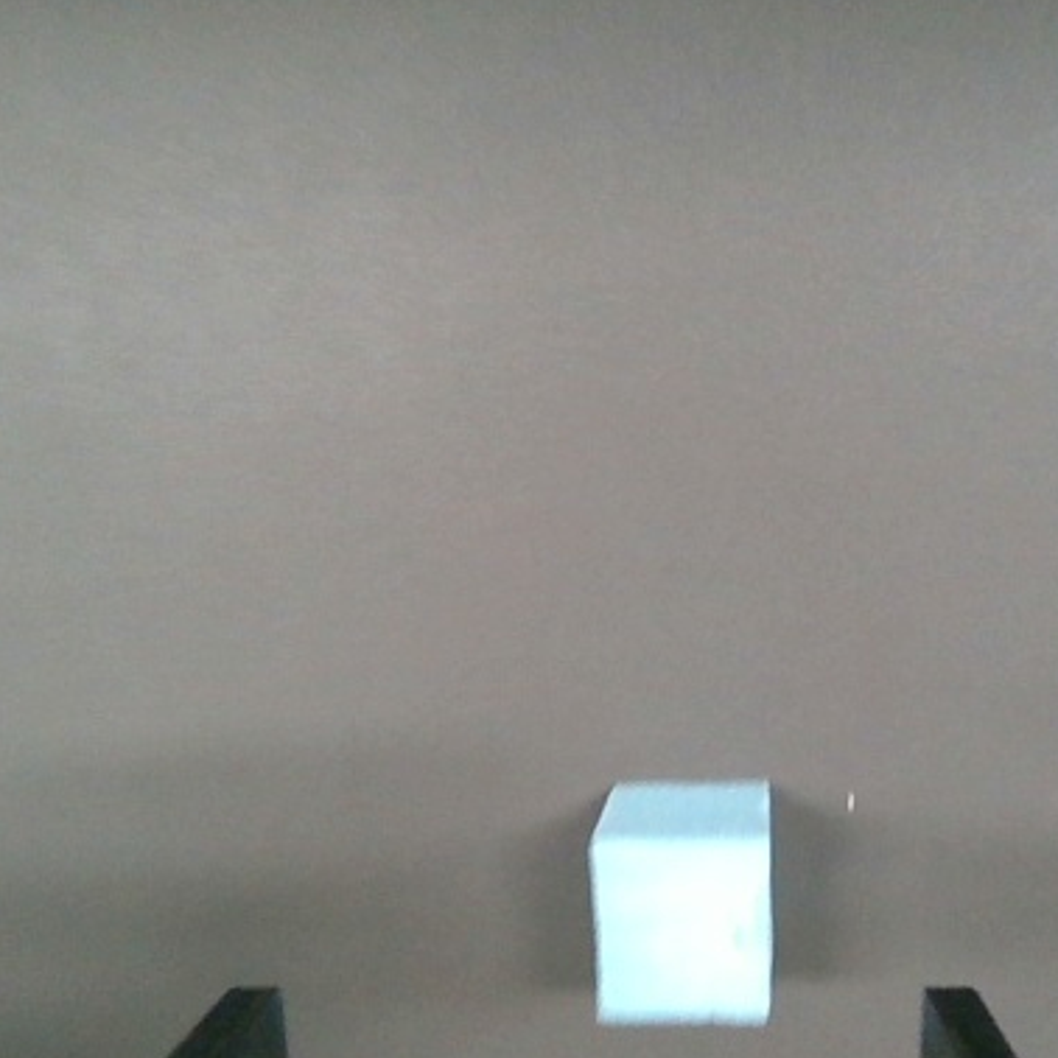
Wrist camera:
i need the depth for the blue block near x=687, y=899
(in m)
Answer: I'd say 0.338m.
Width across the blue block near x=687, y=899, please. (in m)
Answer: roughly 0.058m
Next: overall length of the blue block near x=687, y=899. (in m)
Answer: 0.085m or so.
